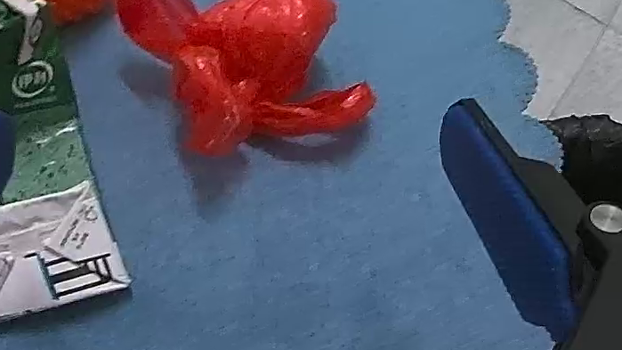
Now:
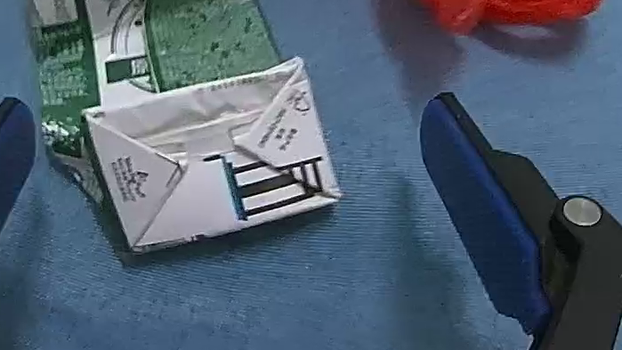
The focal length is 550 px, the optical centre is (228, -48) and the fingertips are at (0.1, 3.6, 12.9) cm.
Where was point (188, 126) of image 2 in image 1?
[10, 232]
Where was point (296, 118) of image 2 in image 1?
[87, 225]
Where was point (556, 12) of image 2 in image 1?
[323, 124]
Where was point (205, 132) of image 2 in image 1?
[23, 237]
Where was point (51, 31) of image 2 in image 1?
out of view
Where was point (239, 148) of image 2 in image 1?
[47, 248]
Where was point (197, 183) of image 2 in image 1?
[21, 273]
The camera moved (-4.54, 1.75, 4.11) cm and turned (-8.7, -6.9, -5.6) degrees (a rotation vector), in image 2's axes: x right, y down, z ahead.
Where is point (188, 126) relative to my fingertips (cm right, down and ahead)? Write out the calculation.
Same point in image 1: (10, 232)
Lens distortion: too large to triangulate
Estimated depth: about 11.6 cm
Right of the camera = (x - centre x) * depth / focal length = (188 - 228) * 11.6 / 550 = -0.8 cm
Down from the camera = (y - centre y) * depth / focal length = (126 - (-48)) * 11.6 / 550 = 3.7 cm
Offset = (right, down, depth) - fingertips = (-0.8, 3.7, 11.6) - (0.1, 3.6, 12.9) = (-0.9, 0.1, -1.3) cm
Would closing now pinch that exact spot? yes
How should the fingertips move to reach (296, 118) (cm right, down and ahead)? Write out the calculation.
Same point in image 1: (87, 225)
Lens distortion: too large to triangulate
Estimated depth: about 11.6 cm
Right of the camera = (x - centre x) * depth / focal length = (296 - 228) * 11.6 / 550 = 1.4 cm
Down from the camera = (y - centre y) * depth / focal length = (118 - (-48)) * 11.6 / 550 = 3.5 cm
Offset = (right, down, depth) - fingertips = (1.4, 3.5, 11.6) - (0.1, 3.6, 12.9) = (1.3, -0.1, -1.3) cm
Would closing now pinch that exact spot? yes
